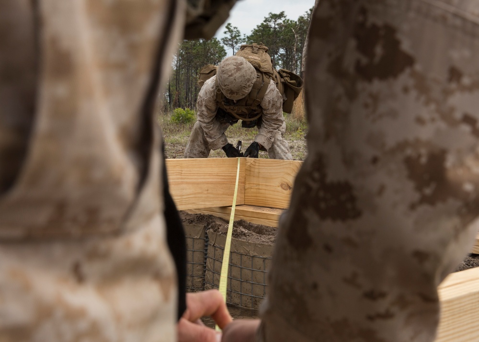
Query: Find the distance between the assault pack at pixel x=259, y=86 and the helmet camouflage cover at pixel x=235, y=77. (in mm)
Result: 273 mm.
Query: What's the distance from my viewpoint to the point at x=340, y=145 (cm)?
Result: 175.7 cm.
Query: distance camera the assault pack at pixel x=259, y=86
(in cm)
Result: 419.2 cm.
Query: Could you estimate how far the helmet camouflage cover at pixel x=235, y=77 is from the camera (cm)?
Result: 396.4 cm.
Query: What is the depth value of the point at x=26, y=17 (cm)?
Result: 164.6 cm.
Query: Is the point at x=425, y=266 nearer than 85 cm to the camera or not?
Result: No.
